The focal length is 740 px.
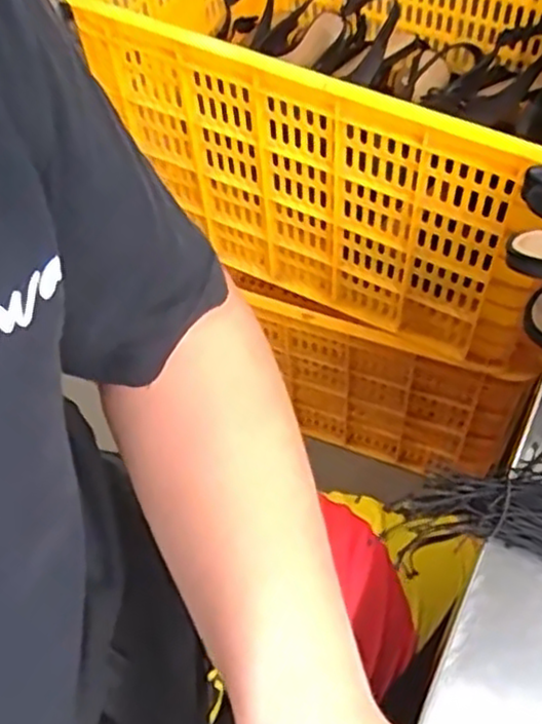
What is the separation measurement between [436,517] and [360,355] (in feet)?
2.01

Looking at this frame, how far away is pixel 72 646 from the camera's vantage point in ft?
1.06

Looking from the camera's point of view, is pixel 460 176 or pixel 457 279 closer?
pixel 460 176

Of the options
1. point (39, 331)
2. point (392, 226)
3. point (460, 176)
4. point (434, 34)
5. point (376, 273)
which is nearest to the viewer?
point (39, 331)

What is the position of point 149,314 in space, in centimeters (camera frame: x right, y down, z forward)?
(-5.6, -2.2, 34.4)

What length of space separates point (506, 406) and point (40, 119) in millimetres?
913

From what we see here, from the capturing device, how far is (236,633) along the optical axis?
299mm

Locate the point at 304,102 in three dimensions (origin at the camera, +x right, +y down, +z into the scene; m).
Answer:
(0.035, -0.270, 0.752)

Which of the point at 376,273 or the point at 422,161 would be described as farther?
the point at 376,273

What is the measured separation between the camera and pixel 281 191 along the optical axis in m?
0.90

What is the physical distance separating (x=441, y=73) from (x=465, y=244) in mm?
393

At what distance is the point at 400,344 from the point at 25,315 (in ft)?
2.64

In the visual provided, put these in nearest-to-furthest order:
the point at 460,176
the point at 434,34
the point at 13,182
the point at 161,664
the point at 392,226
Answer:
the point at 13,182
the point at 161,664
the point at 460,176
the point at 392,226
the point at 434,34

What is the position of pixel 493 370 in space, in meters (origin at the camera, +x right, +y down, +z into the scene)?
(0.289, 0.010, 0.958)

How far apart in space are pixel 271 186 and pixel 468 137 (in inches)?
11.69

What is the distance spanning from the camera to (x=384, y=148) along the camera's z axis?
2.463 feet

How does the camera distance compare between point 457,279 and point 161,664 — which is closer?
point 161,664

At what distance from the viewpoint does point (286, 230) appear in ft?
3.16

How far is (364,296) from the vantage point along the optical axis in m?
0.99

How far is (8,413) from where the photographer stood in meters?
0.26

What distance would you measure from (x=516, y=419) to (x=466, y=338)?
0.670 feet

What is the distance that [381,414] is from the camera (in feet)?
3.96

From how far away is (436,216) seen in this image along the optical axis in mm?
790
